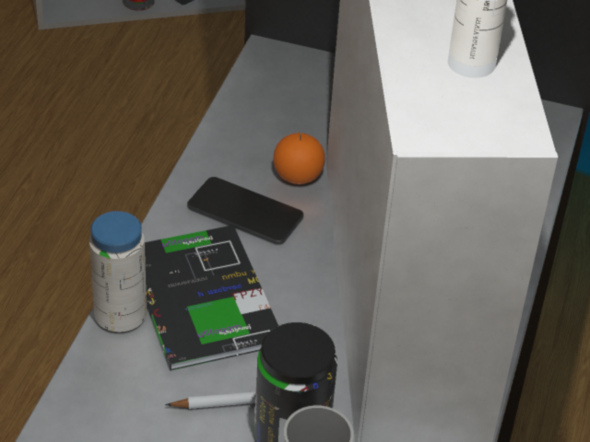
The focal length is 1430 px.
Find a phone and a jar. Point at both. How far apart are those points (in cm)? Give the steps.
Phone: pixel (245, 210), depth ~ 193.5 cm
Jar: pixel (118, 271), depth ~ 169.3 cm
Offset across the image ~ 16.1 cm
Depth offset = 193.5 - 169.3 = 24.2 cm
Straight-line distance = sqrt(offset across the image**2 + depth offset**2) = sqrt(16.1**2 + 24.2**2) = 29.1 cm
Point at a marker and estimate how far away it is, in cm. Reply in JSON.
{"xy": [216, 401], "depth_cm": 168.5}
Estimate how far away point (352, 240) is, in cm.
169.1
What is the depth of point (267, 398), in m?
1.573
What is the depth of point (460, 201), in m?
1.385
